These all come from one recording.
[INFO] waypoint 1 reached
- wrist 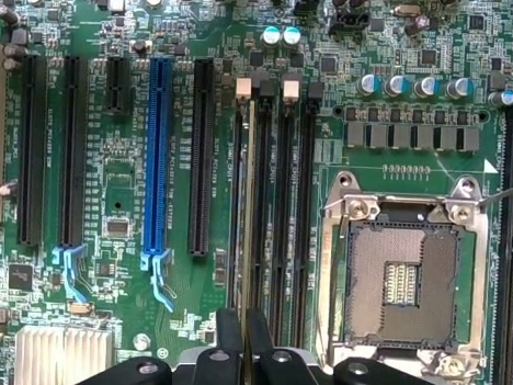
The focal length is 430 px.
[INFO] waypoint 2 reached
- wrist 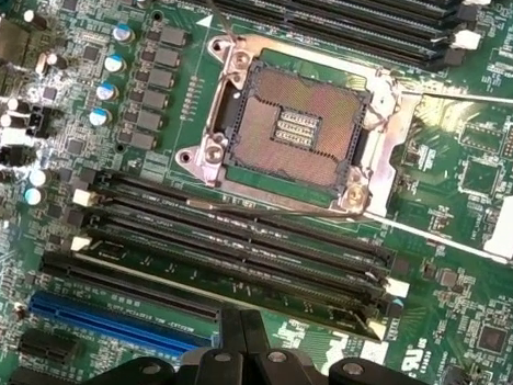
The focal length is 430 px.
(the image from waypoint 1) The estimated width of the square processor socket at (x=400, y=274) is 5.0 centimeters.
